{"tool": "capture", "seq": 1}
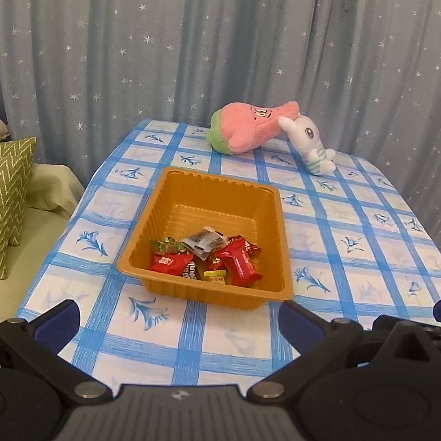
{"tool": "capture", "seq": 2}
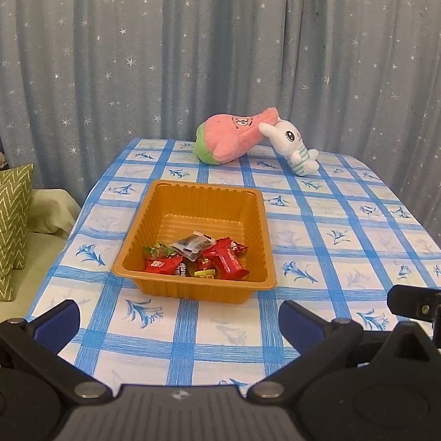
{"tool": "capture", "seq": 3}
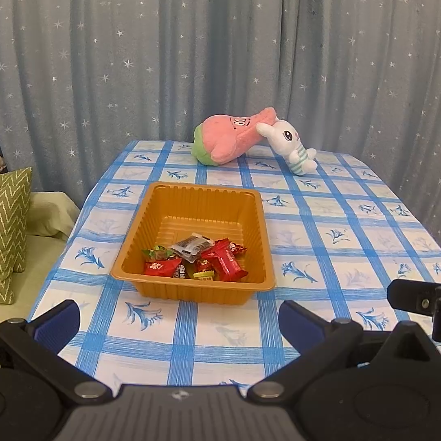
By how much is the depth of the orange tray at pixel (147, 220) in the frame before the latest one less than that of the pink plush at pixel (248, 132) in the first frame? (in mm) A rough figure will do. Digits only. 182
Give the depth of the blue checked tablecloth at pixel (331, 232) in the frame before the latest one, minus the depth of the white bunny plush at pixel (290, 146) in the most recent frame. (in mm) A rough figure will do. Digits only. -154
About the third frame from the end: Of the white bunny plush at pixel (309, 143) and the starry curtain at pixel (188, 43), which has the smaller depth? white bunny plush
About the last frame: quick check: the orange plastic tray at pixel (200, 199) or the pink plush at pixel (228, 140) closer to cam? orange plastic tray
